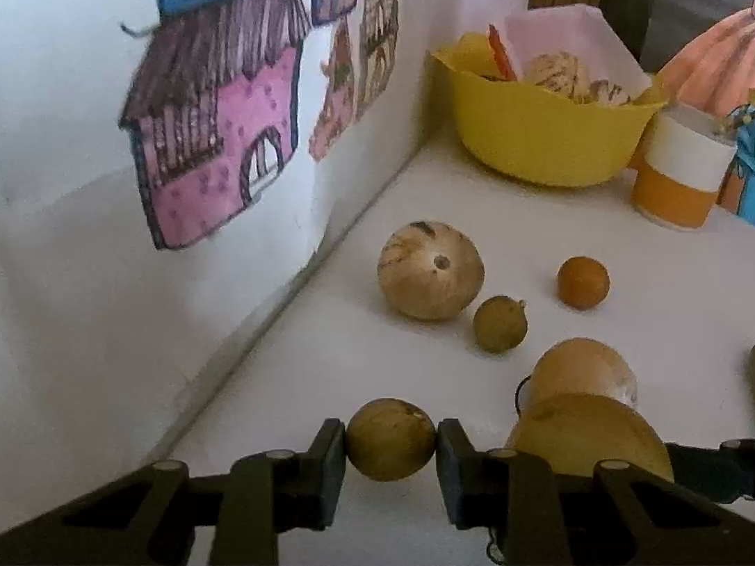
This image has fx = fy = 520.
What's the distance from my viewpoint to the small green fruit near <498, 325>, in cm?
24 cm from the camera.
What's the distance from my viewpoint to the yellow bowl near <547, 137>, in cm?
37 cm from the camera.
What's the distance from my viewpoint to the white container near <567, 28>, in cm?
39 cm from the camera.
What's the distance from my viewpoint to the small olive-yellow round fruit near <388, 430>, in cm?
14 cm from the camera.
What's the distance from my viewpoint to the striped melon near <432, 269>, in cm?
24 cm from the camera.
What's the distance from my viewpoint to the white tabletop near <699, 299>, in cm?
32 cm from the camera.
